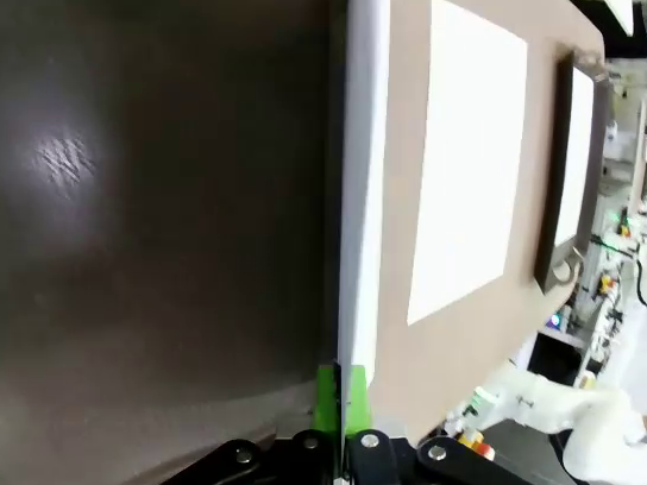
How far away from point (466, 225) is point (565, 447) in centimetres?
66.2

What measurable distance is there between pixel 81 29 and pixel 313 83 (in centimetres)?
13.8

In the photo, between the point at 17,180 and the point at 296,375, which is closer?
the point at 17,180

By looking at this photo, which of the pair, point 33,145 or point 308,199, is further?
point 308,199

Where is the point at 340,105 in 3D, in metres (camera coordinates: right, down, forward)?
(0.010, -0.085, 0.256)

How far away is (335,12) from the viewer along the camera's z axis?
0.784 feet

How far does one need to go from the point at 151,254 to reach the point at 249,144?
7.9cm

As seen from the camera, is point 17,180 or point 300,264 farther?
point 300,264

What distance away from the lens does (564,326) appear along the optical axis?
2368 mm

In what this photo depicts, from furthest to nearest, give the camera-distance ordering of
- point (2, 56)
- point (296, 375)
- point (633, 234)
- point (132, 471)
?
point (633, 234) > point (296, 375) > point (132, 471) > point (2, 56)

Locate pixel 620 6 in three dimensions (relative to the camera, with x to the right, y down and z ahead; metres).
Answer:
(0.847, -0.693, 0.889)

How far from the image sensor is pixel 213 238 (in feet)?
0.752

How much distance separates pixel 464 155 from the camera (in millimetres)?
394

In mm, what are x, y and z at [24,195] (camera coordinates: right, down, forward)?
(-130, -22, 155)

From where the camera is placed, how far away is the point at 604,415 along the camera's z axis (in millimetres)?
718

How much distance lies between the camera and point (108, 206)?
7.26 inches

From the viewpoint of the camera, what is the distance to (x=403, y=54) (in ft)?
0.987

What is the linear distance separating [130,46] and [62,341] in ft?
0.473

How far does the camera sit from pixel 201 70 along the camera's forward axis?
0.197 m

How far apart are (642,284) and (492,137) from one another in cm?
218.2

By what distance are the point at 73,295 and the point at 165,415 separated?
9.9 cm

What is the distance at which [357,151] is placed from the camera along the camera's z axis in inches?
5.42

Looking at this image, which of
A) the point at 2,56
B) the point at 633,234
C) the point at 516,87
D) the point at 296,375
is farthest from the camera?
the point at 633,234
